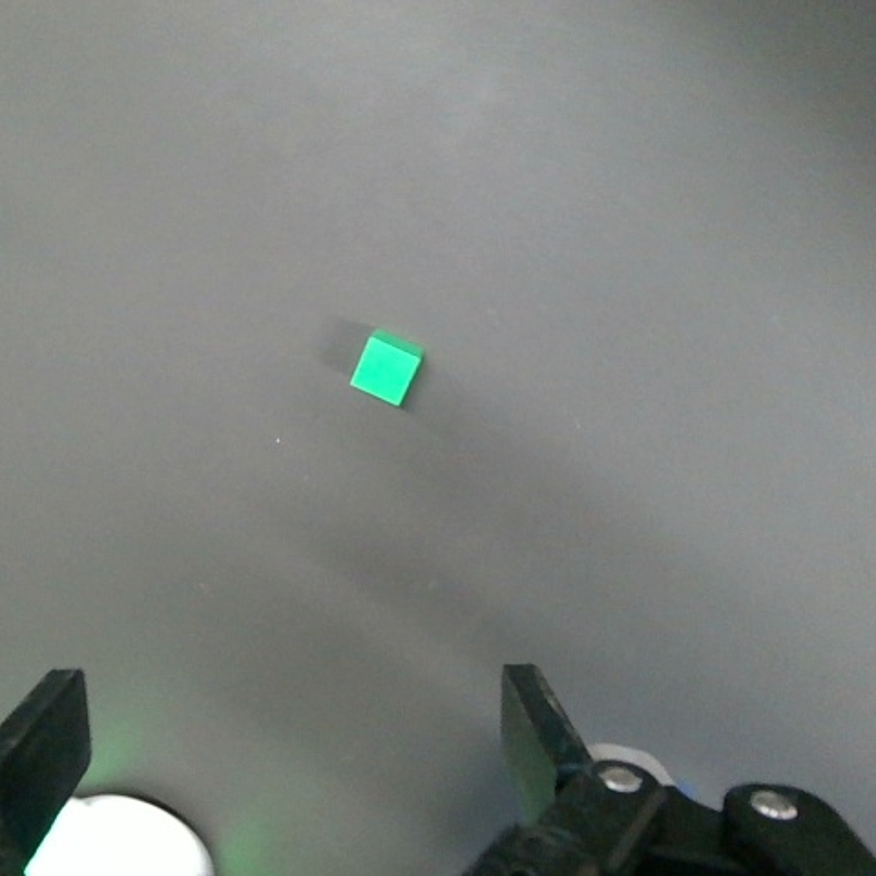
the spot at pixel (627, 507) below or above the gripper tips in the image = above
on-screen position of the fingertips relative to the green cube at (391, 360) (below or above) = below
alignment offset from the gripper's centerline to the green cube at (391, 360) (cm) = right 4.2 and up 9.1
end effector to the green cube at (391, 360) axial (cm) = 30.5
